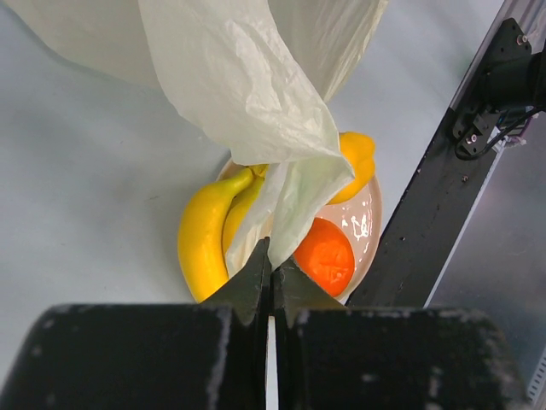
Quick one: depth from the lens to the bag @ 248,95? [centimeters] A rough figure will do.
12
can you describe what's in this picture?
a black gripper is holding a thin, whitish plastic sheet or bag over a pinkish plate. on the plate there are yellow bananas, an orange round item and another yellow item, partly hidden by the plastic. a dark metal bar with a black bracket runs along the right side.
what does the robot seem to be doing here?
moving a plastic bag or sheet over a plate
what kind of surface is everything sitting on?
it's a plain, light grey tabletop with a dark bar along its edge.
